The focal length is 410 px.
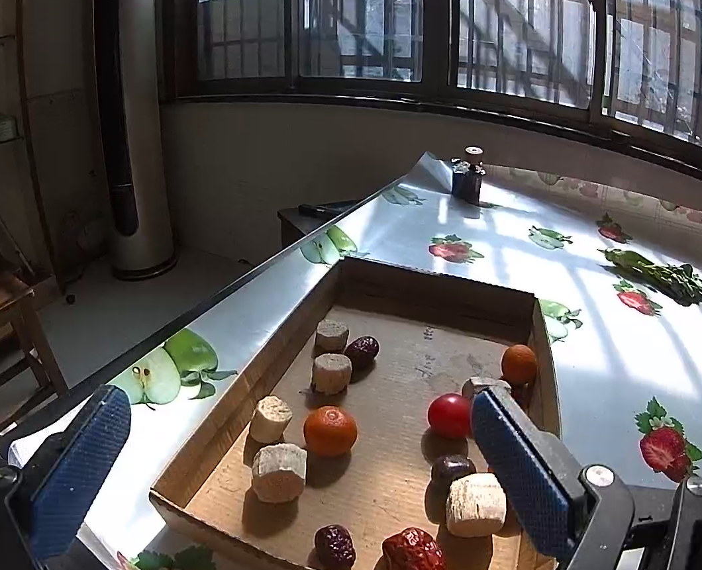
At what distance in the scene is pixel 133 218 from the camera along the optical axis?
1.704 m

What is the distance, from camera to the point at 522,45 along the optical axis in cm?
121.2

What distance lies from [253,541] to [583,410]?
263 mm

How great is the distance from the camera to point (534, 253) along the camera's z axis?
54.3cm

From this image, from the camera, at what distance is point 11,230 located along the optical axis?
1359mm

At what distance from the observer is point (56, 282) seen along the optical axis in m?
1.605

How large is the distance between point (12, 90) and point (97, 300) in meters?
1.085

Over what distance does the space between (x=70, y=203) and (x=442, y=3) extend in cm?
186.2

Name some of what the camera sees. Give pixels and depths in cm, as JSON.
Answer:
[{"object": "shallow brown cardboard tray", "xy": [480, 339], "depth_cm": 36.0}]

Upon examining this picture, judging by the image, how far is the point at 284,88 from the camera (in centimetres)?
162.2

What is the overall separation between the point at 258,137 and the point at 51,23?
1.142 meters

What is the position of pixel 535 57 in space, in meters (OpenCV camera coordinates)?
(0.705, -0.812, 1.217)

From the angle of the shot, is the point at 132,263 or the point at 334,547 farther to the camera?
the point at 132,263

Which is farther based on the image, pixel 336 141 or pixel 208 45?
pixel 208 45

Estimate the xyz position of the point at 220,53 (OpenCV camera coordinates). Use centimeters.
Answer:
(-62.9, -116.6, 172.8)

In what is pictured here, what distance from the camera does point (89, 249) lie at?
1.757 meters

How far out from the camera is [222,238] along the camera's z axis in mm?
1998

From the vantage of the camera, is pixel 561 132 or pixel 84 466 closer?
pixel 84 466
